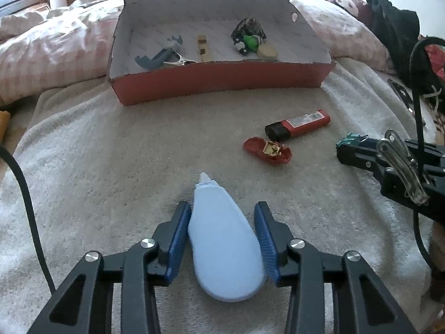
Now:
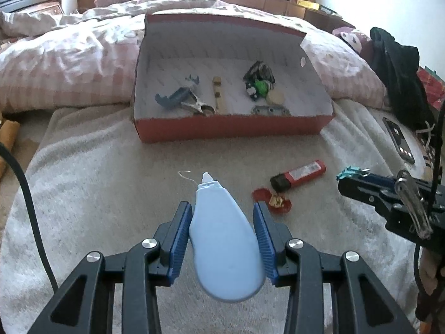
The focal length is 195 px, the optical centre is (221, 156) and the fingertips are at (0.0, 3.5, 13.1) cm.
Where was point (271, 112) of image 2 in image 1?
[262, 61]
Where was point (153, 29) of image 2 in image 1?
out of view
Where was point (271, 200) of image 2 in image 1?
[265, 148]
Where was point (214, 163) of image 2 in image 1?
[199, 116]
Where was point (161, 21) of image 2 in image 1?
out of view
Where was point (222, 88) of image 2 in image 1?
[208, 45]
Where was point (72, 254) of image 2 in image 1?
[46, 227]
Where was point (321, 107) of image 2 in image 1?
[318, 58]
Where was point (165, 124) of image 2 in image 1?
[142, 79]
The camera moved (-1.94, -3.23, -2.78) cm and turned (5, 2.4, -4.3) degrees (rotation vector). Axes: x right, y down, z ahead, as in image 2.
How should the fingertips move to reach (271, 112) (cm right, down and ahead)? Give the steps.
Match in image 1: (262, 61)
Lens distortion: too large to triangulate
Estimated depth ≈ 27.7 cm
Right of the camera ≈ 7.4 cm
Down from the camera ≈ -6.5 cm
From the fingertips = (right, down, depth) - fingertips = (7.4, -6.5, 27.7) - (0.0, 3.5, 13.1) = (7.4, -10.0, 14.6) cm
Between the fingers? no
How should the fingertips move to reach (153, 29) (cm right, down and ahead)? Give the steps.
Match in image 1: out of view, so can't triangulate
Estimated depth ≈ 23.5 cm
Right of the camera ≈ -10.2 cm
Down from the camera ≈ -19.0 cm
From the fingertips = (right, down, depth) - fingertips = (-10.2, -19.0, 23.5) - (0.0, 3.5, 13.1) = (-10.2, -22.5, 10.4) cm
Between the fingers? no
